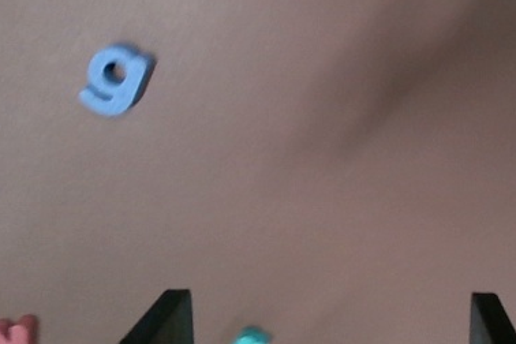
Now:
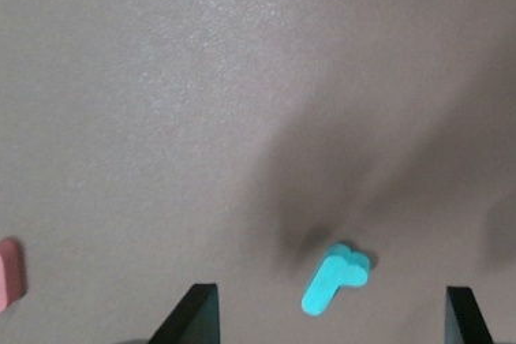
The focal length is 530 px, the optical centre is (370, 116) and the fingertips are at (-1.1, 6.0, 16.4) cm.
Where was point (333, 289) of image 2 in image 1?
out of view
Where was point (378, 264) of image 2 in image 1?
[274, 340]
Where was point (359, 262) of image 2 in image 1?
[262, 339]
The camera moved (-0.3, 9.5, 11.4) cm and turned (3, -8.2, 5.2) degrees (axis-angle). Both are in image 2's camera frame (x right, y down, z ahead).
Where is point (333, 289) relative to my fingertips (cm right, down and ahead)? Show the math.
Match in image 1: out of view, so can't triangulate
Estimated depth ≈ 17.9 cm
Right of the camera = (x - centre x) * depth / focal length = (333 - 370) * 17.9 / 530 = -1.2 cm
Down from the camera = (y - centre y) * depth / focal length = (289 - 116) * 17.9 / 530 = 5.8 cm
Offset = (right, down, depth) - fingertips = (-1.2, 5.8, 17.9) - (-1.1, 6.0, 16.4) = (-0.1, -0.2, 1.5) cm
Would the fingertips close on that exact spot? no
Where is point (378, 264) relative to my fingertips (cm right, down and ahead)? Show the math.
Match in image 1: (274, 340)
Lens distortion: small
Without the rotation = (274, 340) rotated by (-3, 8.2, -5.2) degrees = (371, 375)
Parallax in y = 375 - 264 = 111 px
Pixels from centre = 375 - 116 = 259 px
Depth = (focal length * move down - pixels from centre * move ahead) / parallax = (530 * 9.5 - 259 * 11.4) / 111 = (5035 - 2952.6) / 111 = 2082.4 / 111 = 18.8 cm
Right of the camera = (x - centre x) * depth / focal length = (378 - 370) * 18.8 / 530 = 0.3 cm
Down from the camera = (y - centre y) * depth / focal length = (264 - 116) * 18.8 / 530 = 5.2 cm
Offset = (right, down, depth) - fingertips = (0.3, 5.2, 18.8) - (-1.1, 6.0, 16.4) = (1.4, -0.8, 2.4) cm
Would the fingertips close on that exact spot? no
